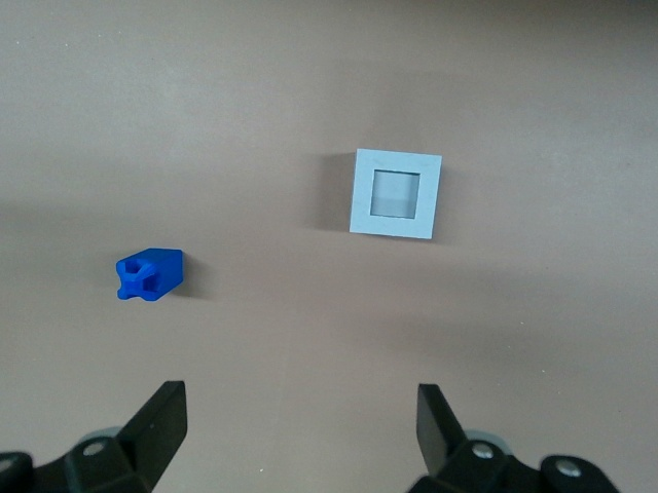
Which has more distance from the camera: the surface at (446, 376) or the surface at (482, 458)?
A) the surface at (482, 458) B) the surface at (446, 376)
B
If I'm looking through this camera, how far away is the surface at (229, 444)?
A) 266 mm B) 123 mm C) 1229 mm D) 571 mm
D
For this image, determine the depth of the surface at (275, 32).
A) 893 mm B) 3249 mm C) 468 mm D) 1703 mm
C
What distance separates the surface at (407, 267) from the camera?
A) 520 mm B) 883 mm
A
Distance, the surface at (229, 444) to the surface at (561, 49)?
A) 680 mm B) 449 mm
A
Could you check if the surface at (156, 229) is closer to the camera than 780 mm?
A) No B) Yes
B
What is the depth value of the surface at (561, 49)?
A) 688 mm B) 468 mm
B
